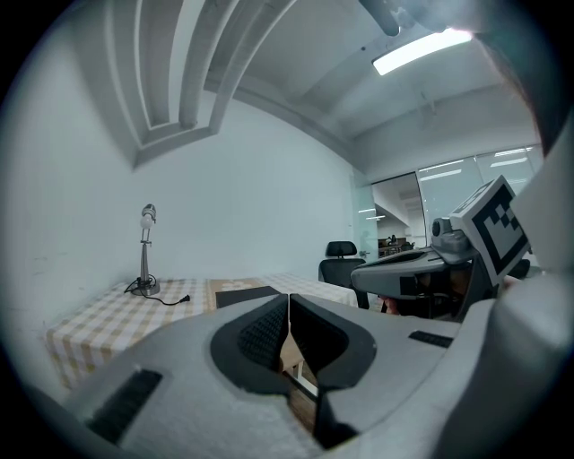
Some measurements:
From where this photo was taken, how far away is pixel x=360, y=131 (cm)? 233.0 cm
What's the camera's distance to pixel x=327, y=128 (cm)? 214.9 cm
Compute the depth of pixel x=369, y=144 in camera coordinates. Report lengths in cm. 234.5 cm
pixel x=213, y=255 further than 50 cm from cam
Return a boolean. True
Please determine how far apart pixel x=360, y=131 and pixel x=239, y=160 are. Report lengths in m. 2.845 m
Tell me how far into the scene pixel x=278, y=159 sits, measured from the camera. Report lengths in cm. 122.1 cm
